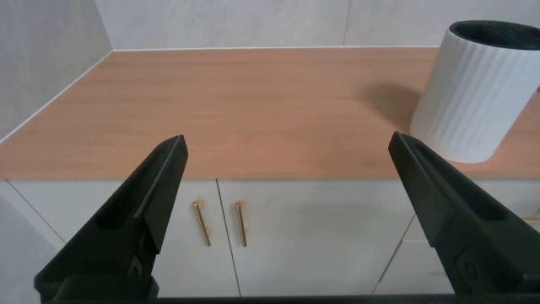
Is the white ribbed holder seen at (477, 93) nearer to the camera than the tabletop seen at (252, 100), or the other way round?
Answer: white ribbed holder
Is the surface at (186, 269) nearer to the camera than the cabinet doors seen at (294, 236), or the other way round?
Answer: cabinet doors seen at (294, 236)
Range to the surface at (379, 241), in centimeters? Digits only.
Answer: 63.9
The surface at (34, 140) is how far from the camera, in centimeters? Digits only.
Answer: 55.3
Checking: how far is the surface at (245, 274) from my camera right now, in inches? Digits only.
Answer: 30.4
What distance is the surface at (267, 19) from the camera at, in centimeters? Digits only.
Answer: 87.7
